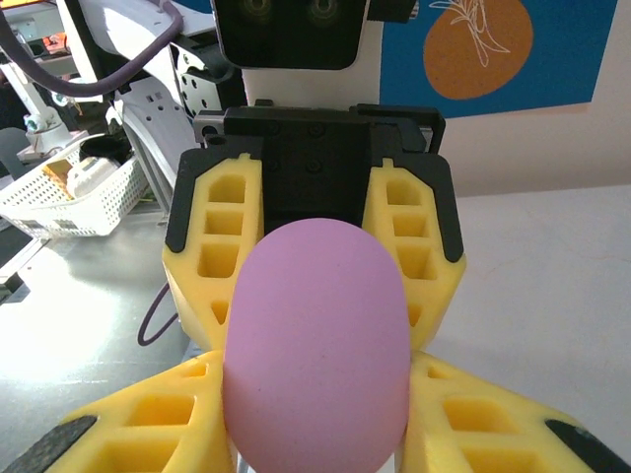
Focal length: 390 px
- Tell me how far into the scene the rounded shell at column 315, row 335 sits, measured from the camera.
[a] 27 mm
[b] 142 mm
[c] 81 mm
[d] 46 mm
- [c]
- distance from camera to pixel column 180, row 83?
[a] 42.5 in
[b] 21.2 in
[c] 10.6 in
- [c]
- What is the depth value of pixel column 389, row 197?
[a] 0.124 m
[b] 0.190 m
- [a]
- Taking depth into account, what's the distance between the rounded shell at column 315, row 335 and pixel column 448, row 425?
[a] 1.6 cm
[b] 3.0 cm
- [b]
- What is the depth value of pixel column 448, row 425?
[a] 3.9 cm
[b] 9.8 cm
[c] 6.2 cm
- [c]
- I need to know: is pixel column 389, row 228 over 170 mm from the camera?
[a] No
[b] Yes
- [a]
